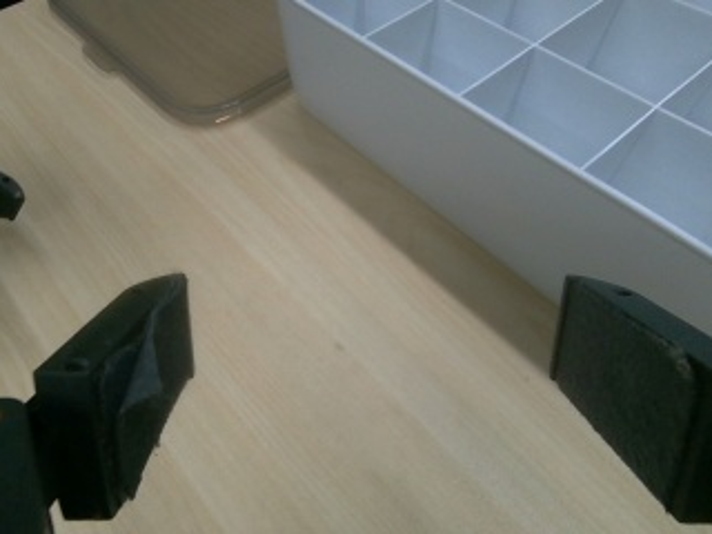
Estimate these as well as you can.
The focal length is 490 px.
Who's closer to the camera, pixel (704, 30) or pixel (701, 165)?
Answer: Pixel (701, 165)
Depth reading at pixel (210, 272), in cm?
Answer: 23.1 cm
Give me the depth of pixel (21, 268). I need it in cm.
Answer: 23.3 cm
